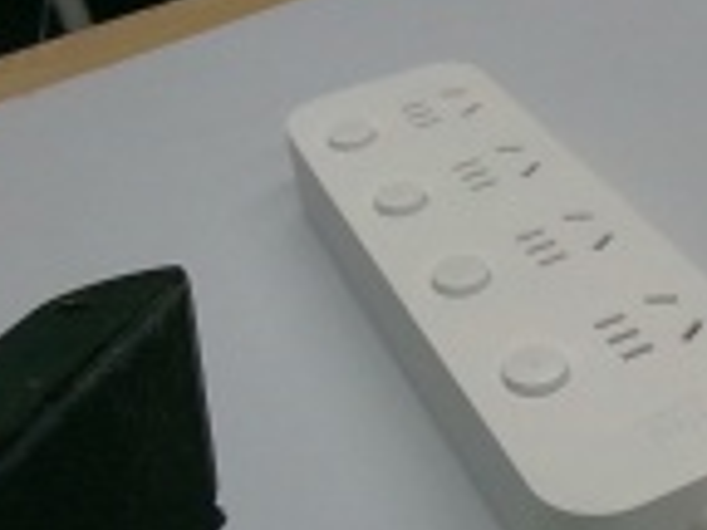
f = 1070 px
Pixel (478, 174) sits 310 millimeters from the camera.
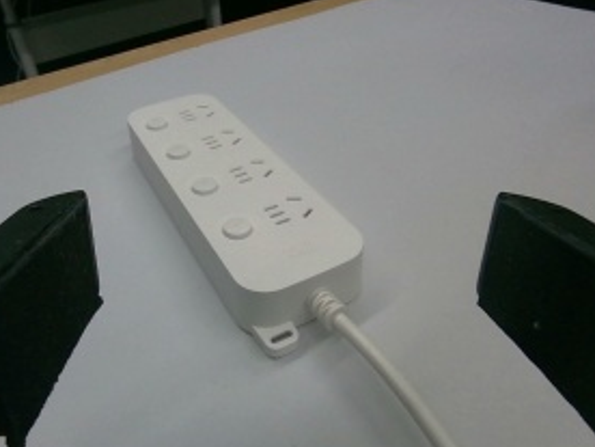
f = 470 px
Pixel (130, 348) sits 214 millimeters from the camera.
